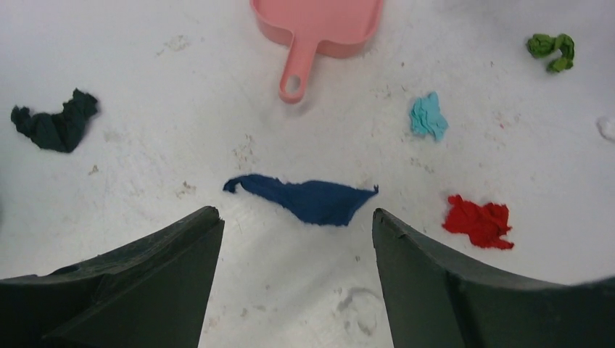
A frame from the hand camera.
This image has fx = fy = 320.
Estimate the distance from the camera to the pink dustpan.
A. 35.3 cm B. 115.1 cm C. 19.5 cm D. 63.7 cm
A. 35.3 cm
Tell me if the handle is wider than 5 cm.
A. Yes B. No
B. No
What is the depth value of the handle?
A. 11.2 cm B. 31.5 cm C. 6.7 cm D. 18.8 cm
B. 31.5 cm
